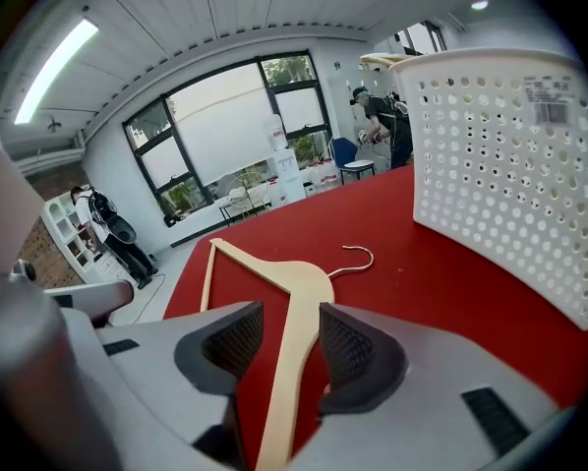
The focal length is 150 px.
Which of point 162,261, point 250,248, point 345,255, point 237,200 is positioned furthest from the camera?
point 162,261

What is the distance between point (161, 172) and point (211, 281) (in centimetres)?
319.0

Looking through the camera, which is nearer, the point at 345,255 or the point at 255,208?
the point at 345,255

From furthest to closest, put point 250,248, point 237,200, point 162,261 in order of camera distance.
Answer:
1. point 162,261
2. point 237,200
3. point 250,248

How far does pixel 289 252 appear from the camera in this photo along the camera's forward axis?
23.5cm

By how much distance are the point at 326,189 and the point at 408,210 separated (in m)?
2.454

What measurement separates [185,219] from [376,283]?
311.6 centimetres

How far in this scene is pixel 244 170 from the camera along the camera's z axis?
101.53 inches

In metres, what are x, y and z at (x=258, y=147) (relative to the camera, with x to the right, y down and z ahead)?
(-0.642, -1.581, 2.415)

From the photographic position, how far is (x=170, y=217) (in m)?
2.408

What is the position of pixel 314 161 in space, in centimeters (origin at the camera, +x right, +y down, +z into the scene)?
(41.7, -149.9, 283.8)

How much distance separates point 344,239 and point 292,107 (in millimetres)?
2981

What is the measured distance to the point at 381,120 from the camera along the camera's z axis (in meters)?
1.226

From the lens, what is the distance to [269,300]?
0.173m

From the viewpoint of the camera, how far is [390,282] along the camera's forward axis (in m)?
0.146

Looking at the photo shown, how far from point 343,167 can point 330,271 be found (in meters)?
2.093

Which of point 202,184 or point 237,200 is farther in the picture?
point 202,184

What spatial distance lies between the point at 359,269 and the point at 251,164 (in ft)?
9.382

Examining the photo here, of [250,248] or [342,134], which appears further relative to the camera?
[342,134]

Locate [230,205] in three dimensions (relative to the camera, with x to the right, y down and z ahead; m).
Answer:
(-0.914, -0.438, 2.027)

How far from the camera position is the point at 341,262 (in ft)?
0.628

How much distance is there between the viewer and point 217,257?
10.74 inches

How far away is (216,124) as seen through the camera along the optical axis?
2005 millimetres
